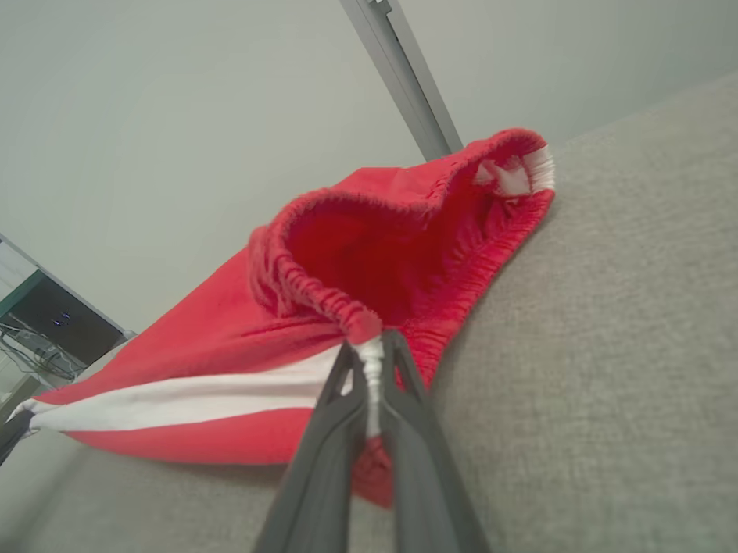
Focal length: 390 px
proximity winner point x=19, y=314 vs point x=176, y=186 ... point x=176, y=186
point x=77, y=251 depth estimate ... 91 centimetres
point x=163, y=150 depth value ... 68 centimetres
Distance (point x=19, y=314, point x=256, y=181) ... 163 centimetres
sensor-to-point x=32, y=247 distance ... 93 centimetres
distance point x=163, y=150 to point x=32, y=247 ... 56 centimetres
